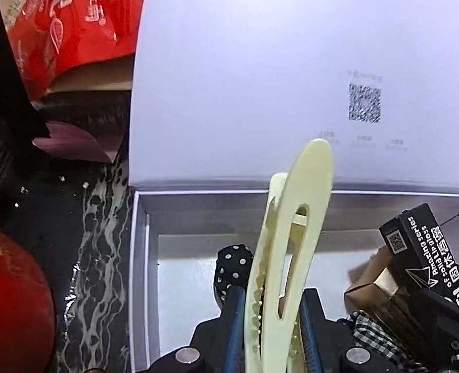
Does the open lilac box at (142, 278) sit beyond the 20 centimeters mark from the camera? no
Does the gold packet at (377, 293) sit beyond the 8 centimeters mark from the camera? yes
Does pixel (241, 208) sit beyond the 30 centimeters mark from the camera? no
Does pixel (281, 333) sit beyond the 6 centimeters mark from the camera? yes
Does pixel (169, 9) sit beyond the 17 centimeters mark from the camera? no
